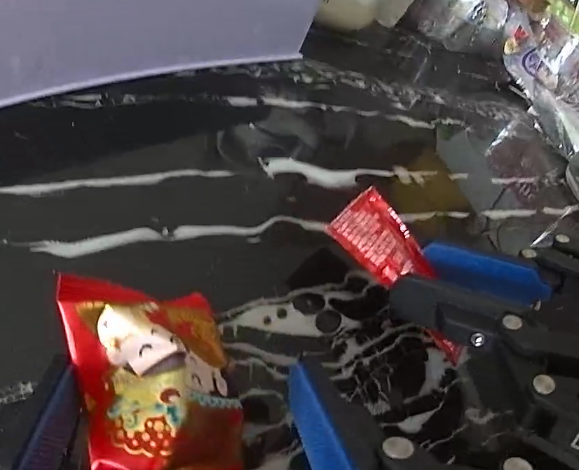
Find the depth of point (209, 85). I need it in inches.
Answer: Roughly 8.8 in.
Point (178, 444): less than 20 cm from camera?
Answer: yep
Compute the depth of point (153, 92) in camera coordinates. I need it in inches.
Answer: Depth: 8.0 in.
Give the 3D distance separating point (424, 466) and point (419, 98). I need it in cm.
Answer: approx 29.9 cm
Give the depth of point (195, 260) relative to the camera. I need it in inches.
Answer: It's 6.1 in away.
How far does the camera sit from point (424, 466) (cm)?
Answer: The camera is 7.4 cm from point (424, 466).
